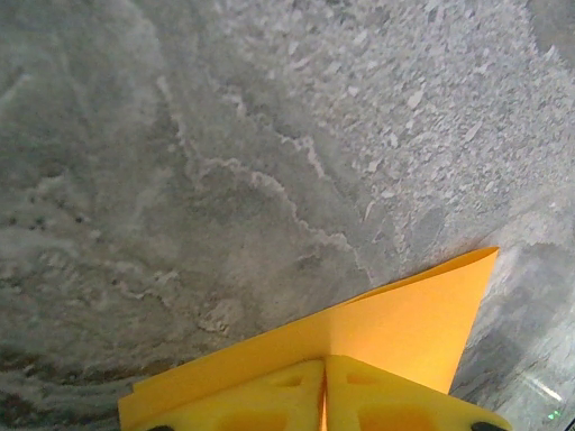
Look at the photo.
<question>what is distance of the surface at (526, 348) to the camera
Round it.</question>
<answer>~19 cm</answer>
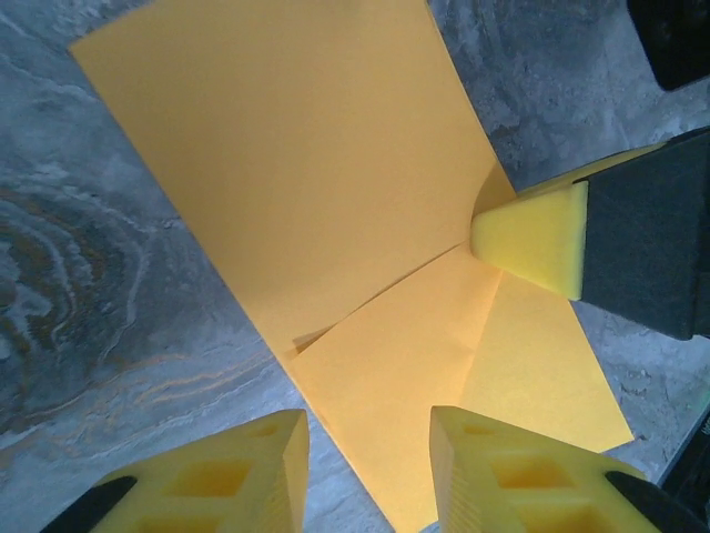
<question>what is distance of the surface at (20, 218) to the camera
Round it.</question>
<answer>~10 cm</answer>
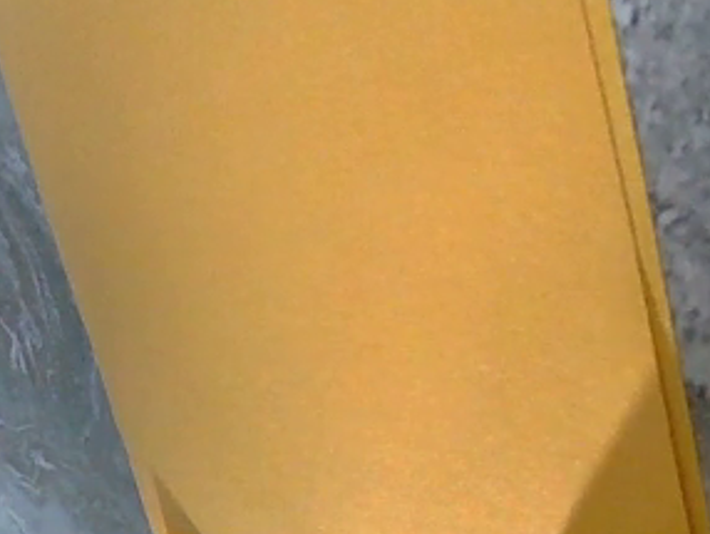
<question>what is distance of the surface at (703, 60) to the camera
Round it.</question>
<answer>~6 cm</answer>
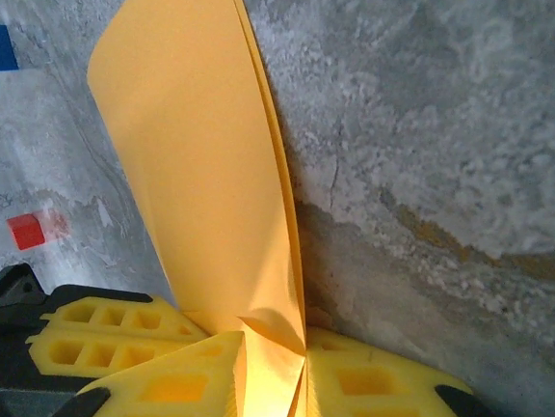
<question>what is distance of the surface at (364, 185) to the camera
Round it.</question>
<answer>~7 cm</answer>
